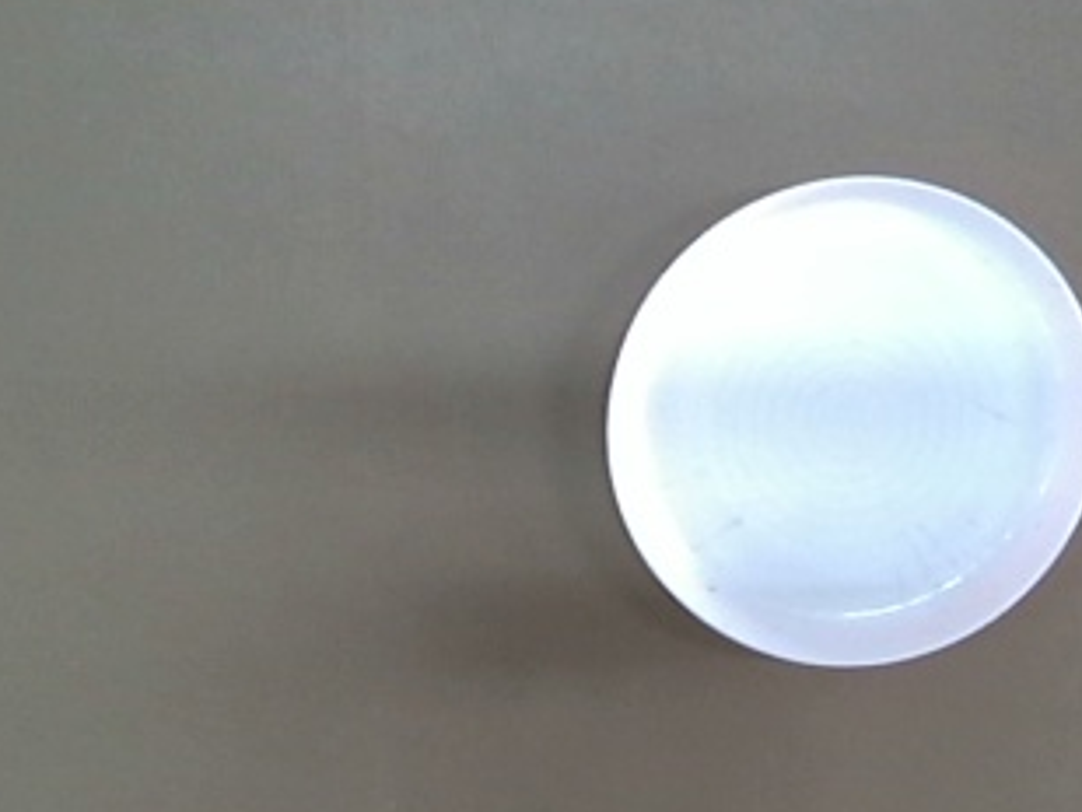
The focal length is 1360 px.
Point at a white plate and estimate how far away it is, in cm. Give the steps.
Location: (852, 393)
Edge pixels: (681, 596), (1030, 247)
Size in the image = √((1030 - 681)² + (596 - 247)²) = 494 px
Physical size ≈ 18.1 cm
Depth = focal length · physical size / size in the image = 1360 · 18.1 / 494 = 49.8 cm
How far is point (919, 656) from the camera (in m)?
0.54
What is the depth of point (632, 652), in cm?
53.2
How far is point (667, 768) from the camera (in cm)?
54.2
